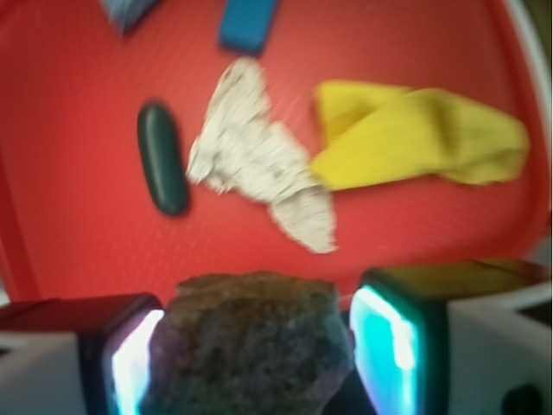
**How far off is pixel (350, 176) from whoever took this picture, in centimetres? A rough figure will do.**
15cm

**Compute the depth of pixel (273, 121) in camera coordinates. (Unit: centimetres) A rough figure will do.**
18cm

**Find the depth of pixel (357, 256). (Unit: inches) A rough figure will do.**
7in

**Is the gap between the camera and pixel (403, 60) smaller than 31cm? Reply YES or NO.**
YES

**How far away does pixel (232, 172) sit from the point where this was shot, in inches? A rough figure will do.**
6in

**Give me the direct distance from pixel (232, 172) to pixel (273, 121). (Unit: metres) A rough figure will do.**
0.05m

